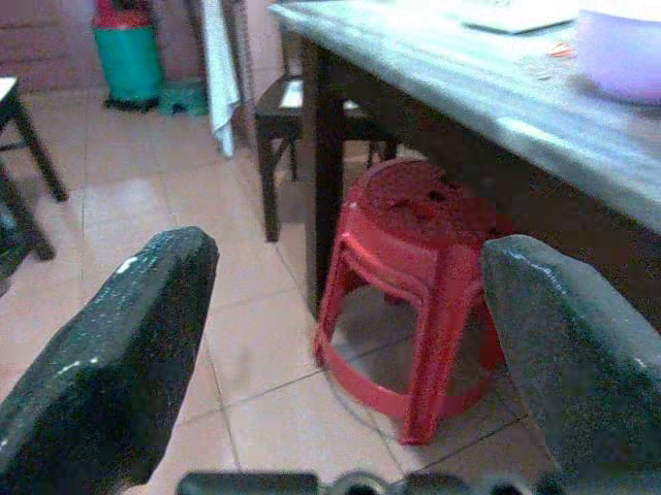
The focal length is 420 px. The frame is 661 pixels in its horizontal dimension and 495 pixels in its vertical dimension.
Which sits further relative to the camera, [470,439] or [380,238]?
[470,439]

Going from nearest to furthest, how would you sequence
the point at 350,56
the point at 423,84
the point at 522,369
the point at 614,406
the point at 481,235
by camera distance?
the point at 614,406 < the point at 522,369 < the point at 423,84 < the point at 350,56 < the point at 481,235

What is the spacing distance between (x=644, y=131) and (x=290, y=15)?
0.501 metres

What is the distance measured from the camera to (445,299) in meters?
0.609

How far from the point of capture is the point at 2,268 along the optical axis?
1.117 m

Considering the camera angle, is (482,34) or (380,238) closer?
(482,34)

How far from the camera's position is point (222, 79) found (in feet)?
4.988

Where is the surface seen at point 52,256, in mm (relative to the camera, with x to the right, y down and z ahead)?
(-820, 48, 1223)

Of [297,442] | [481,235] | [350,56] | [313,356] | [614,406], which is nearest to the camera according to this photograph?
[614,406]

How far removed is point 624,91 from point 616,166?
115 millimetres

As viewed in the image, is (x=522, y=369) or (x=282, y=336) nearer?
(x=522, y=369)

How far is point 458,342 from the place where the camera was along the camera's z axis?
64.7 centimetres

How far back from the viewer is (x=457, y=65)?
0.423 metres

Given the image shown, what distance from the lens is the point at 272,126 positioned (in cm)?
108.2

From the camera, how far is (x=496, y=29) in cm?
52.8

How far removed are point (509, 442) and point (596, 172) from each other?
75.2 centimetres

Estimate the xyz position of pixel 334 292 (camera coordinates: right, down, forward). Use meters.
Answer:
(0.002, 0.102, 0.822)

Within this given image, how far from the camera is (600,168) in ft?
0.827

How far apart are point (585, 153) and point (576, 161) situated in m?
0.012

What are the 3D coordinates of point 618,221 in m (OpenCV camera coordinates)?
(0.178, -0.012, 0.264)

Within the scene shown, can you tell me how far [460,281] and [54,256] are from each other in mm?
1185

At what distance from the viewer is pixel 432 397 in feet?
2.371
